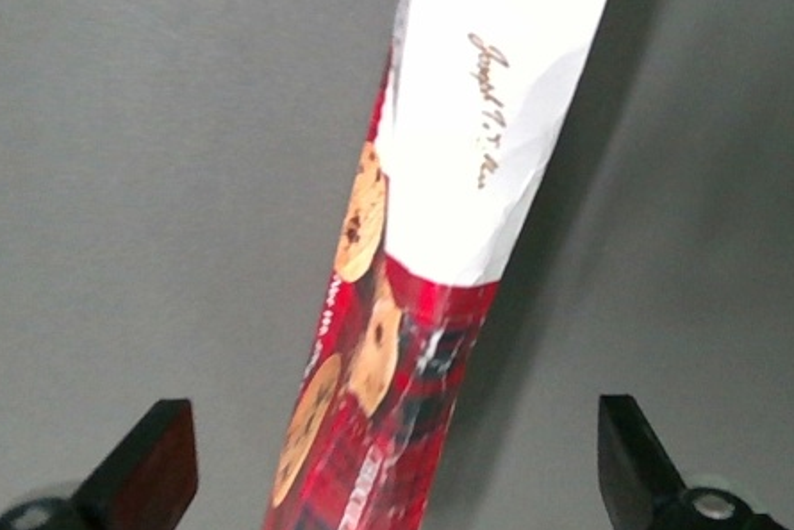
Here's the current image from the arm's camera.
Operator: how to center the jaws on the box near 473,170? left or right, up or down, how much
Robot: right: 1.8cm and up: 5.8cm
